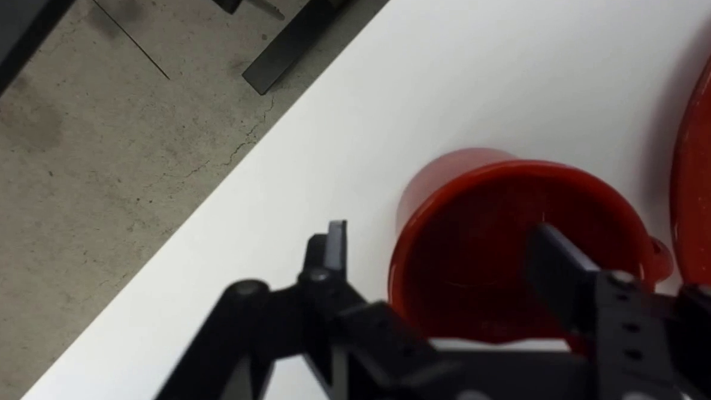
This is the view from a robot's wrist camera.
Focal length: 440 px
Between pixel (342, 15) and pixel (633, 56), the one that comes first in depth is pixel (633, 56).
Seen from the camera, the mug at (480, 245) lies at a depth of 21 cm.
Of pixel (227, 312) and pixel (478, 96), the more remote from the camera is pixel (478, 96).
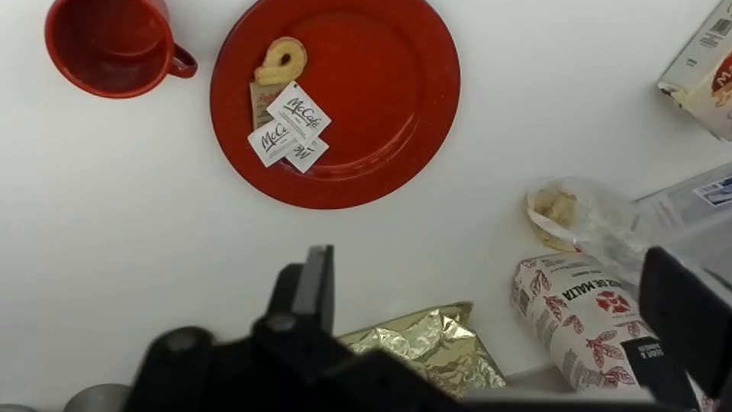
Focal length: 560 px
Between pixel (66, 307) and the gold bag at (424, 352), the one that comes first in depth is pixel (66, 307).
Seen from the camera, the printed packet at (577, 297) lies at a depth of 65 cm.
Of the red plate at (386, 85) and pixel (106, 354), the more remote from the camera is pixel (106, 354).
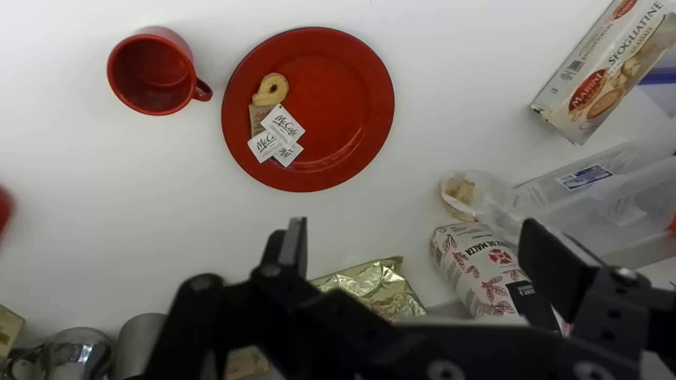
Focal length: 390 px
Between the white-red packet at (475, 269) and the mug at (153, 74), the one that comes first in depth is the mug.
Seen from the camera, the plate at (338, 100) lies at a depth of 57 cm.
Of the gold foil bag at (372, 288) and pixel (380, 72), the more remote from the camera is the gold foil bag at (372, 288).
